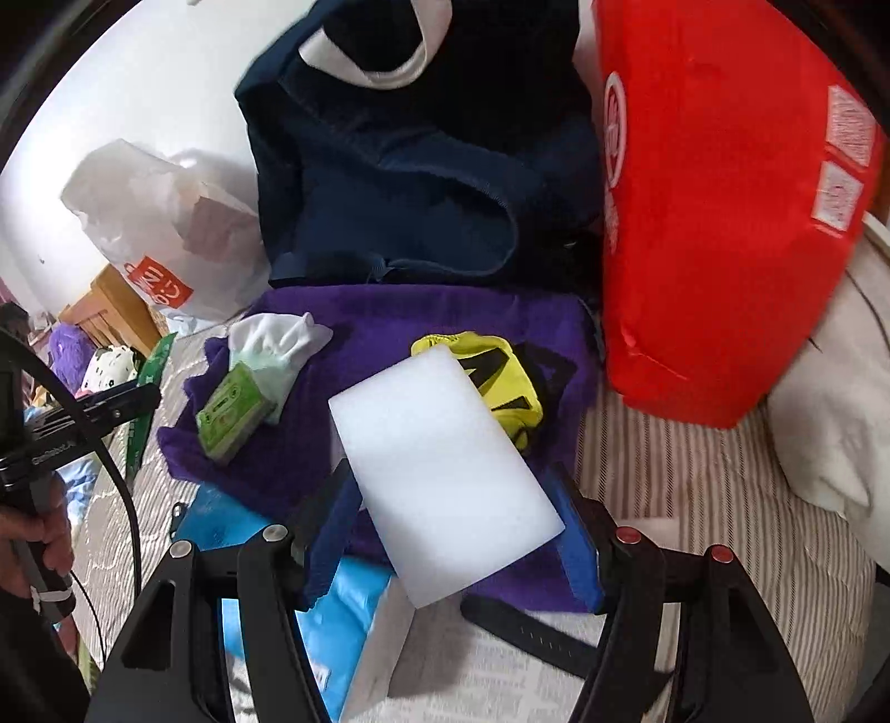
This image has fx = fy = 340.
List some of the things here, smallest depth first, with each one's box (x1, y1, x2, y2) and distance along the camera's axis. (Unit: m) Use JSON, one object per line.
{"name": "blue plastic package", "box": [176, 484, 413, 721], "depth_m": 0.112}
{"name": "black watch strap", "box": [460, 595, 598, 679], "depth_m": 0.130}
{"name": "green soap package", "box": [196, 362, 275, 466], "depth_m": 0.234}
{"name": "yellow black cloth", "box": [411, 331, 543, 451], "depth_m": 0.237}
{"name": "white cloth", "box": [229, 313, 333, 424], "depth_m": 0.276}
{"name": "purple towel", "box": [158, 285, 599, 612], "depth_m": 0.306}

